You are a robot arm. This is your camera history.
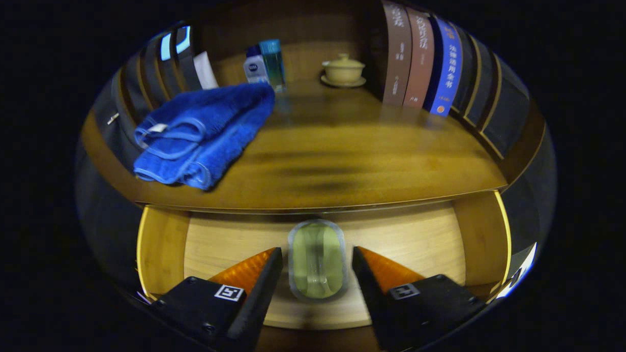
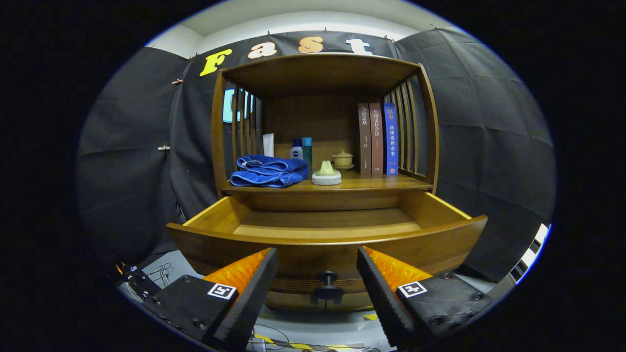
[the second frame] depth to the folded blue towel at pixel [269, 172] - 0.414 metres.
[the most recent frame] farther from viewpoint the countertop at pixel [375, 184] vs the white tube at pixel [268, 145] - The white tube.
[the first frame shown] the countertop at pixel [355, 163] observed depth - 0.145 metres.
